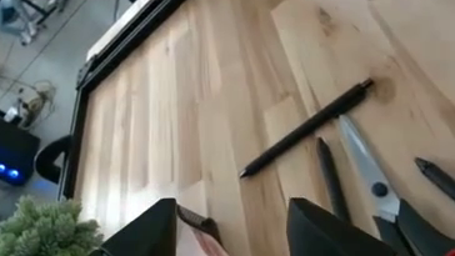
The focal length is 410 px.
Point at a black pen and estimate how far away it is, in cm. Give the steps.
Position in the image: (351, 98)
Opposite edges: (240, 177), (373, 82)
Size in the image = √((373 − 240)² + (177 − 82)²) = 163 px
Physical size ≈ 14.5 cm
Distance = focal length × physical size ÷ size in the image = 410 × 14.5 ÷ 163 = 36.5 cm
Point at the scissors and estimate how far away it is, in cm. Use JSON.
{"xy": [406, 231], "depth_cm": 25.9}
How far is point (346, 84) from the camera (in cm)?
35.7
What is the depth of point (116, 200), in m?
0.56
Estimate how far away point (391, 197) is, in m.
0.28
